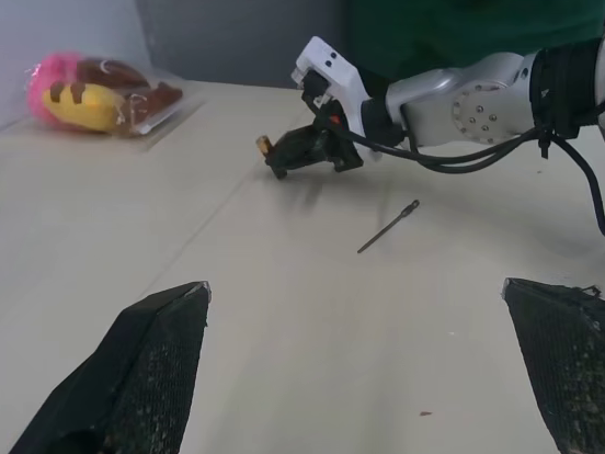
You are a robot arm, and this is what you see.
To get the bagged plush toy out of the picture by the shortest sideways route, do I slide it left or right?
Left

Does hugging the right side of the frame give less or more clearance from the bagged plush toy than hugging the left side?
More

